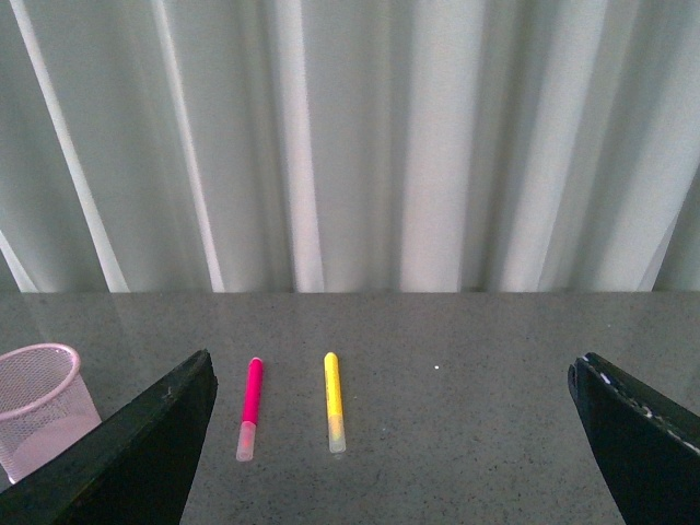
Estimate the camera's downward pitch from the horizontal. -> around 28°
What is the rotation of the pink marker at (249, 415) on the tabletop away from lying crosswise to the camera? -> around 85°
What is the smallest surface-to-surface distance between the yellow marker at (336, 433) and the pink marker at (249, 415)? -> around 0.071 metres
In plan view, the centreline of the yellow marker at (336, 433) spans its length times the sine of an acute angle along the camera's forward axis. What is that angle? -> around 86°
